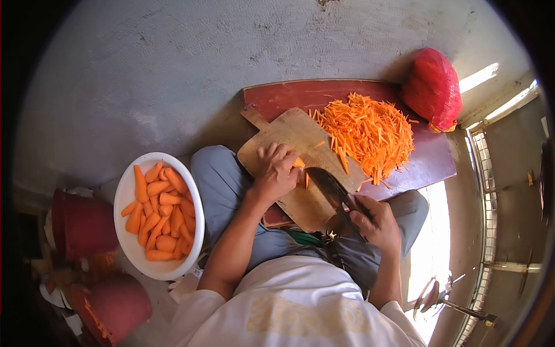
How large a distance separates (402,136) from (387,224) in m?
0.325

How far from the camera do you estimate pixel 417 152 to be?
517 mm

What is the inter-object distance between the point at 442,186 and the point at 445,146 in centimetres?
67.2

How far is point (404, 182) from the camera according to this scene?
0.496 meters

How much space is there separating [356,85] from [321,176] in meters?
0.414

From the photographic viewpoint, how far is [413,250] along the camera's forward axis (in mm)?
879

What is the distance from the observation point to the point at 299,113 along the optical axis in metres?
0.481

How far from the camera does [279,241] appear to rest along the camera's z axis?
44.1 centimetres

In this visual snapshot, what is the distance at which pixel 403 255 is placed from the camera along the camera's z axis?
390 millimetres

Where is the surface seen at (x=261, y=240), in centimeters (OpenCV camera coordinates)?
(-5.4, 14.1, 40.9)

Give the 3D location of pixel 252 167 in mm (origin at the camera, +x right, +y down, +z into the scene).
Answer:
(-82, -37, 451)

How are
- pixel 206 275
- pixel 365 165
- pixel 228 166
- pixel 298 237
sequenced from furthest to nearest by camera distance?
pixel 298 237, pixel 365 165, pixel 228 166, pixel 206 275

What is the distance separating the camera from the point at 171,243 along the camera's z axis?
0.465 m

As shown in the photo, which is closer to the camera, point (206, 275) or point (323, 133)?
point (206, 275)

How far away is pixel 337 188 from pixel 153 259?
56.8 cm

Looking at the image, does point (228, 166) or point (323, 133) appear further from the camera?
point (323, 133)

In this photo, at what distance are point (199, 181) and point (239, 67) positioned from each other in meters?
0.343

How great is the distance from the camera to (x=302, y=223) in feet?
1.418

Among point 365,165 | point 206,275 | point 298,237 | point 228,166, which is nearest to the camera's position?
point 206,275

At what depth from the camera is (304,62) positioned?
45.8 centimetres

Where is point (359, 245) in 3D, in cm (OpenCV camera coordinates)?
(21.3, 17.9, 44.3)

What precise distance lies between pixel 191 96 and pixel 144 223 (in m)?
0.455
